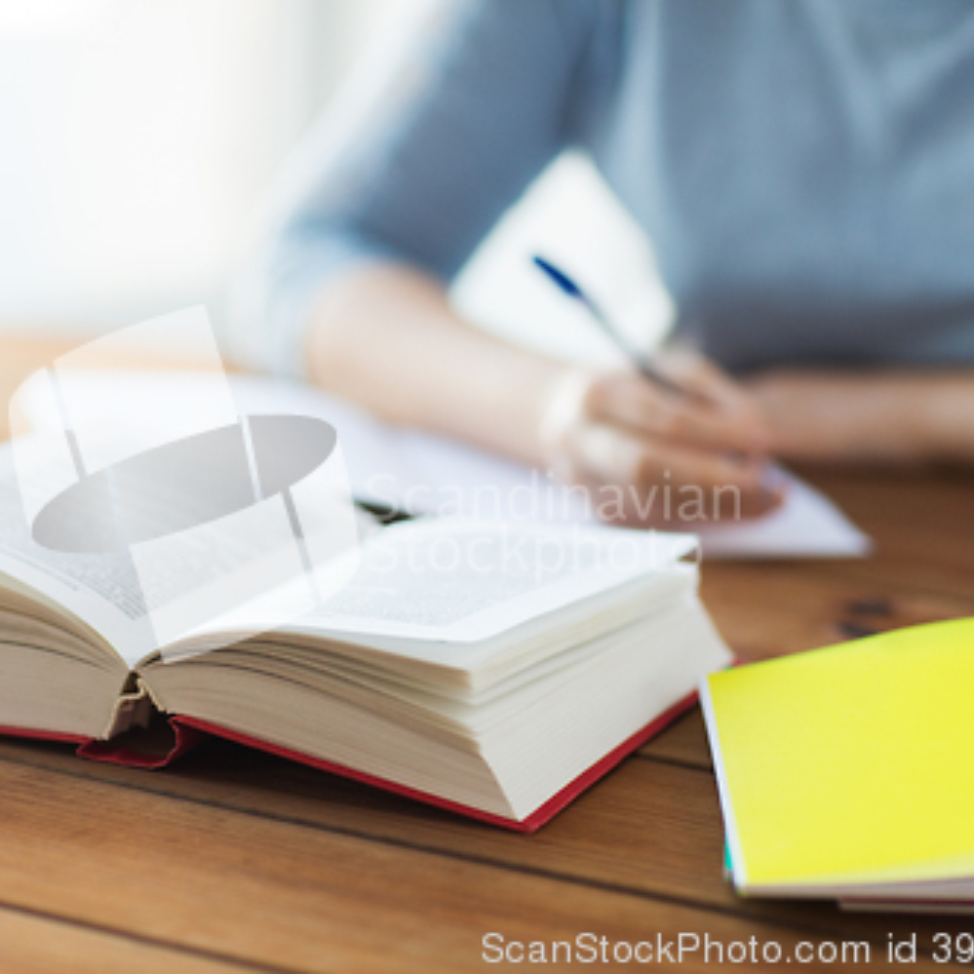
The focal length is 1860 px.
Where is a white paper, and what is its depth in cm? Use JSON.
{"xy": [472, 472], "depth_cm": 76.9}
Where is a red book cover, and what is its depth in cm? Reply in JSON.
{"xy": [203, 729], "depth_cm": 50.9}
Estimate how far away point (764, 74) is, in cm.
88.8
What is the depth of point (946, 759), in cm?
48.6
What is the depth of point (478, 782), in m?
0.49
